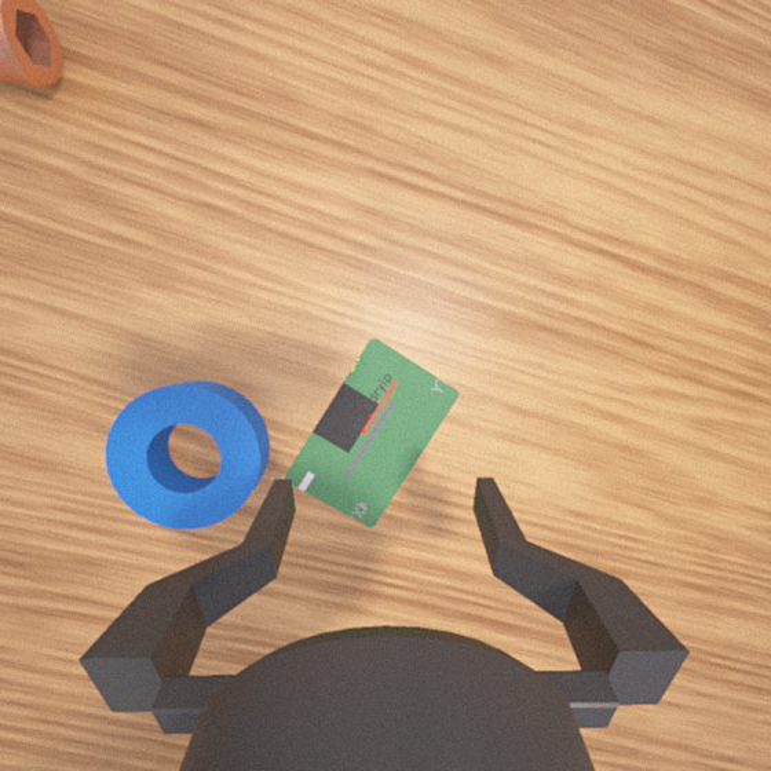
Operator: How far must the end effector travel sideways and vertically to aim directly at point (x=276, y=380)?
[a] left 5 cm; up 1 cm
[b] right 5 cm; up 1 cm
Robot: [a]
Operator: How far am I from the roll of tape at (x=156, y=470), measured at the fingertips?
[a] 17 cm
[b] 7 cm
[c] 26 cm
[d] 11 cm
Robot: [d]
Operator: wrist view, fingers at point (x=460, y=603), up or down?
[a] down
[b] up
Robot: [a]
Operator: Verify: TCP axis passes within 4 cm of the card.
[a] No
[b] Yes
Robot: [b]
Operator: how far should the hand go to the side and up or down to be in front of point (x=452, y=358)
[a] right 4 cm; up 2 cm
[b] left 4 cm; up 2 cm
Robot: [a]
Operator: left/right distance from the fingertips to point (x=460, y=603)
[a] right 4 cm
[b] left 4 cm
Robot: [a]
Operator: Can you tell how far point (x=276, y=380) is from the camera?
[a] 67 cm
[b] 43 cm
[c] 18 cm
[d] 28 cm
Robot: [c]
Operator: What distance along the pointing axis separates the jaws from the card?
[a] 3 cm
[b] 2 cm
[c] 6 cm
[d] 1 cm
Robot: [c]
